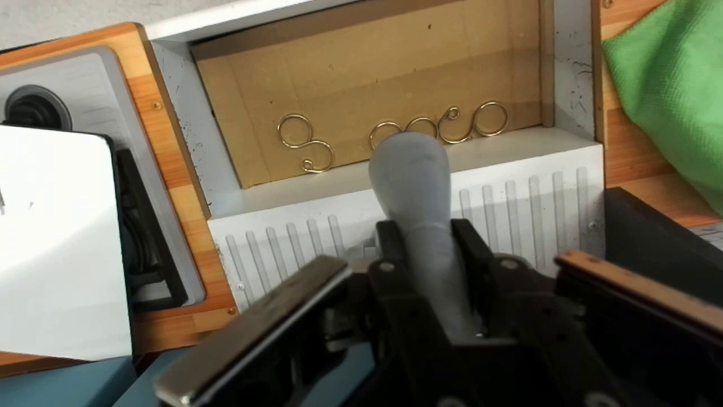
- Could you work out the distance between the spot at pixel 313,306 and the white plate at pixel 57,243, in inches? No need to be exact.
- 12 in
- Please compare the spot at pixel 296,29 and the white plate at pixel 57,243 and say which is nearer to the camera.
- the white plate at pixel 57,243
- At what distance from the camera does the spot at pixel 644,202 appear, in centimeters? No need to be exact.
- 31 cm
